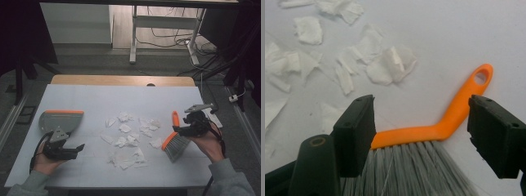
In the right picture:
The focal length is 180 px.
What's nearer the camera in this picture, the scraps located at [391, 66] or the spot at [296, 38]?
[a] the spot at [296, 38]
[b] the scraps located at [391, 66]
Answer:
[b]
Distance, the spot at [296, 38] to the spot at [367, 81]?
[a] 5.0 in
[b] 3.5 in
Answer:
[a]
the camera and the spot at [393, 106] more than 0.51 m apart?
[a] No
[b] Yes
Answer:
[a]
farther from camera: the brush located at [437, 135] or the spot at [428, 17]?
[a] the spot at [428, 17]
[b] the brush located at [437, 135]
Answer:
[a]
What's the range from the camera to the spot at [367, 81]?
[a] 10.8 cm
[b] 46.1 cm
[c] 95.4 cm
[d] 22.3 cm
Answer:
[d]
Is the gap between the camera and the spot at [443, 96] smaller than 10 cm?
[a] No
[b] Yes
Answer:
[a]
